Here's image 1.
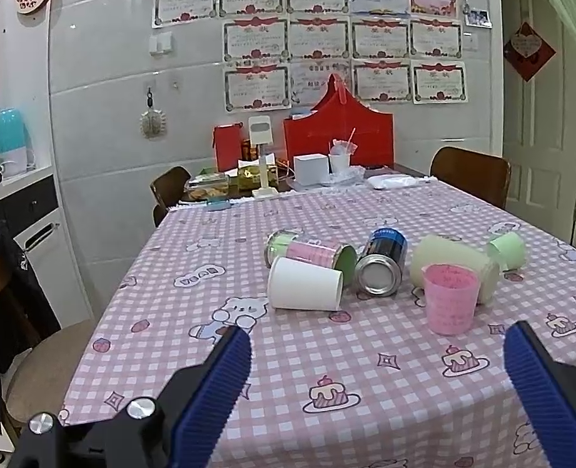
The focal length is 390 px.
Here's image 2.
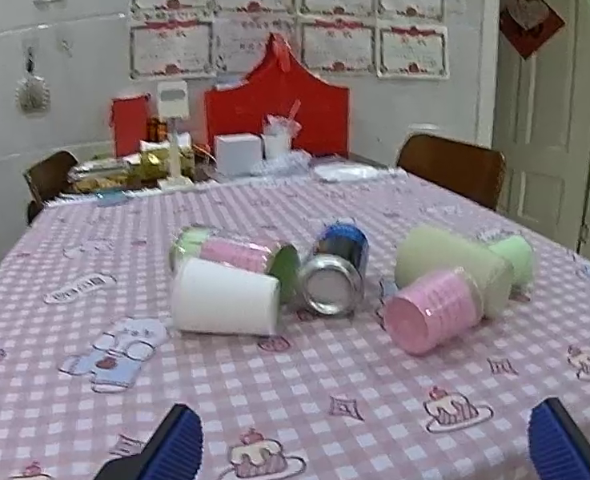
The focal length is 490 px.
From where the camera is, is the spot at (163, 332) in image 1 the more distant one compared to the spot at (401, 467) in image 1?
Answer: yep
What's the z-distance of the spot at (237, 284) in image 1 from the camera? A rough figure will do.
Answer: Close to 24 inches.
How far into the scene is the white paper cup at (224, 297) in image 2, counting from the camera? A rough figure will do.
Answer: The camera is 17 inches from the white paper cup at (224, 297) in image 2.
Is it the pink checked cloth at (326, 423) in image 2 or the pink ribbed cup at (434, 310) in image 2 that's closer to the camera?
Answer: It looks like the pink checked cloth is nearer.
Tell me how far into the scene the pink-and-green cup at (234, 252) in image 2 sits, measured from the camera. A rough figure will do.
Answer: It's about 19 inches away.
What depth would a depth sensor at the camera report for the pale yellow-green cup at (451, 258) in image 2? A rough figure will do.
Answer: 17 inches.
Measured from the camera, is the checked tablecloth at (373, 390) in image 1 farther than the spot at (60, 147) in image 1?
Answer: nope
